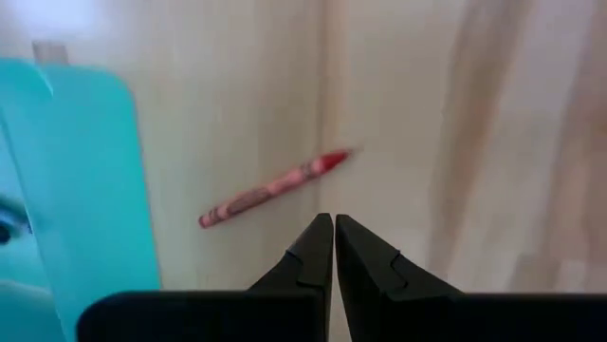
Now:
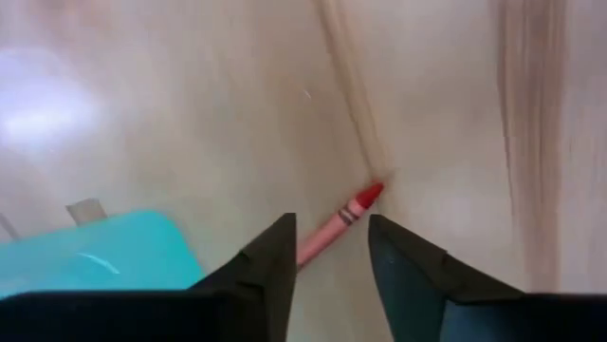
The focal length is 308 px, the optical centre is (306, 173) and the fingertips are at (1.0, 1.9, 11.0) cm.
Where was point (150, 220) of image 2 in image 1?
[108, 83]
